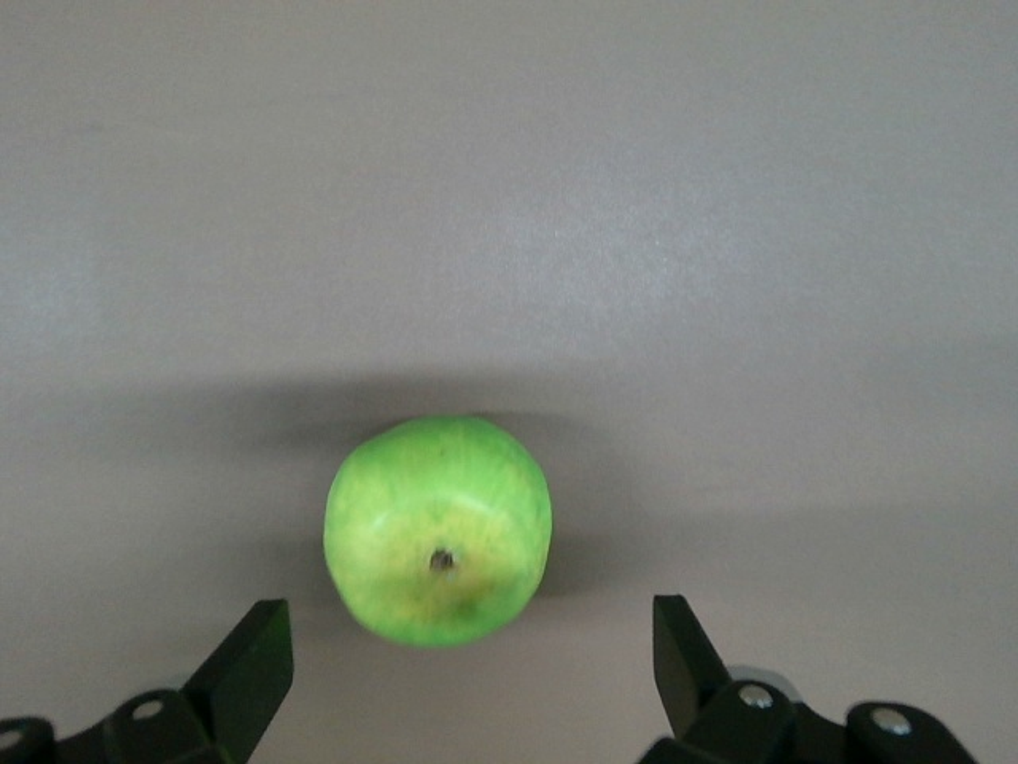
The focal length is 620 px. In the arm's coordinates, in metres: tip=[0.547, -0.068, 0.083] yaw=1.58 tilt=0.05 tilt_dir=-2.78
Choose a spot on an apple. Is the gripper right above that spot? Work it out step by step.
Apple: pixel (441, 530)
Going straight down, the gripper lands at: (478, 572)
Error right in the image: about -0.012 m
Error up in the image: about 0.013 m
Image right, in the arm's axes = (cos(yaw), sin(yaw)) = (cos(1.58), sin(1.58)) = (-0.009, 1.000)
Image up, in the arm's axes = (-sin(yaw), cos(yaw)) = (-1.000, -0.009)
Move = error right * image right + error up * image up = -0.012 * (-0.009, 1.000) + 0.013 * (-1.000, -0.009) = (-0.013, -0.012) m
Target = tip + move = (0.547, -0.068) + (-0.013, -0.012) = (0.534, -0.080) m
Distance to move = sqrt((-0.013)^2 + (-0.012)^2) = 0.018 m
Lined up (within 0.02 m)? 0.018 < 0.02, so yes
